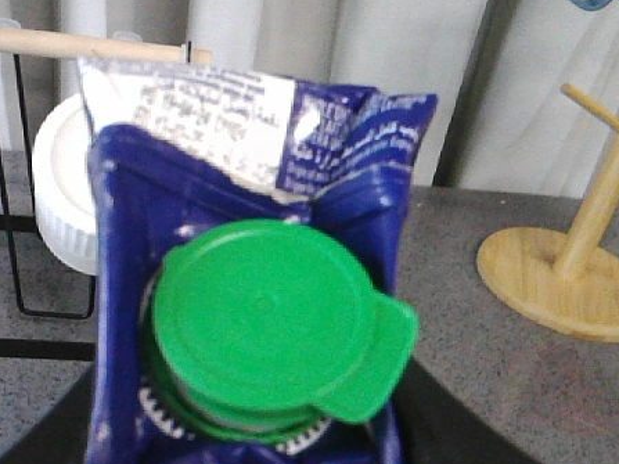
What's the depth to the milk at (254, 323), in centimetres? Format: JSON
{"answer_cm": 8.3}
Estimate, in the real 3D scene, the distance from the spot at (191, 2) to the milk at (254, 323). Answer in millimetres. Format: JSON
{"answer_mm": 500}
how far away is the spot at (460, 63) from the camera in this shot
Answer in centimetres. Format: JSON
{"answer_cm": 57.6}
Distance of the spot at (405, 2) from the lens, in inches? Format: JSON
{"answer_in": 21.7}
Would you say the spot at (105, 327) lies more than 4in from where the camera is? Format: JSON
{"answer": false}
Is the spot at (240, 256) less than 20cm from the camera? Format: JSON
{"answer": true}
